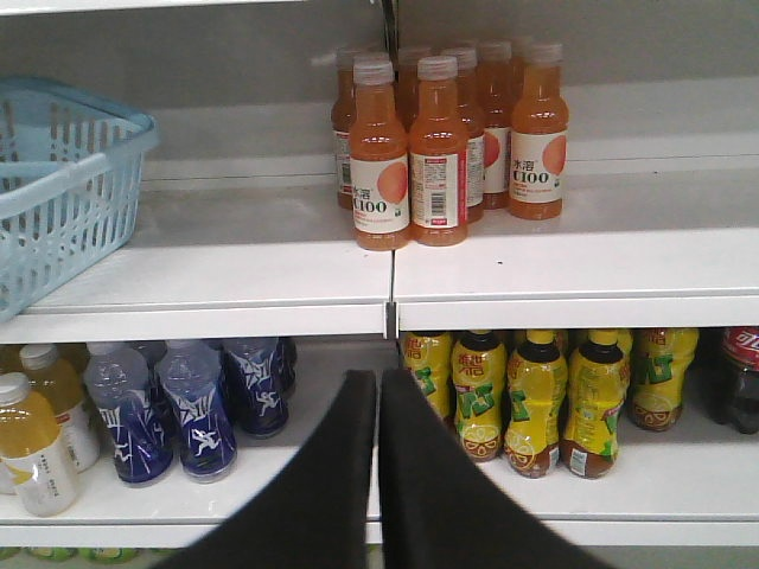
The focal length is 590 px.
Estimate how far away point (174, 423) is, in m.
0.78
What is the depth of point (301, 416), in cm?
85.2
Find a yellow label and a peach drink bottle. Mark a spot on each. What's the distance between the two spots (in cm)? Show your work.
Yellow label: at (597, 384), depth ≈ 65.8 cm
Peach drink bottle: at (439, 136), depth ≈ 60.2 cm
Offset across the image ≈ 32.2 cm
Depth offset = 65.8 - 60.2 = 5.6 cm
Straight-line distance = √(offset across the image² + depth offset²) = √(32.2² + 5.6²) = 32.7 cm
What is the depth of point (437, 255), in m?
0.63
